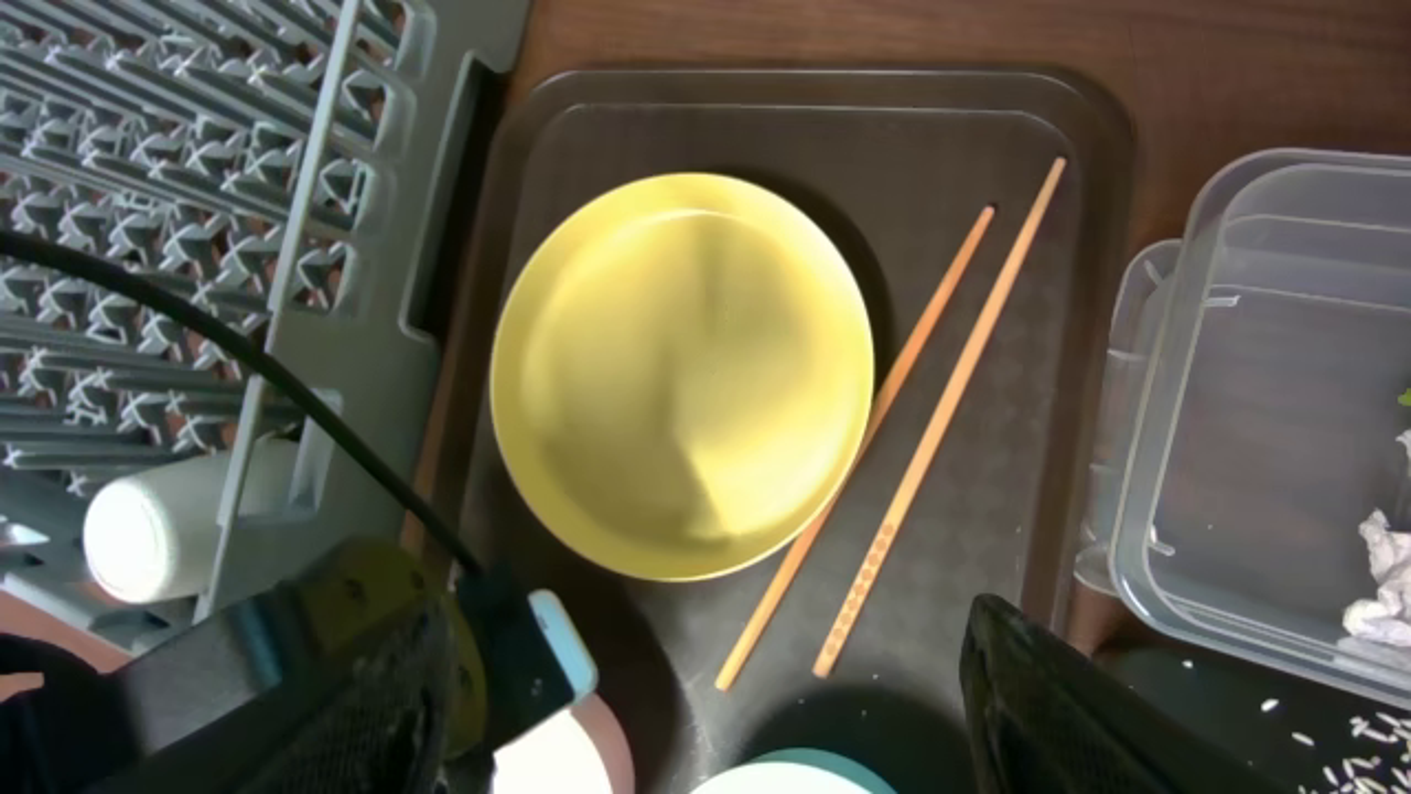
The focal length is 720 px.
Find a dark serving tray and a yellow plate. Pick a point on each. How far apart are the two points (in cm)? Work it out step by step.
Dark serving tray: at (889, 151), depth ≈ 32.1 cm
Yellow plate: at (684, 360), depth ≈ 34.2 cm
Difference in the image plane ≈ 13.1 cm
Depth difference = 34.2 - 32.1 = 2.1 cm
Distance = sqrt(difference in the image plane^2 + depth difference^2) = sqrt(13.1^2 + 2.1^2) = 13.3 cm
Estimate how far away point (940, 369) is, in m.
0.304
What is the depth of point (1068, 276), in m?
0.292
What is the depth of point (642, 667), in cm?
33.5
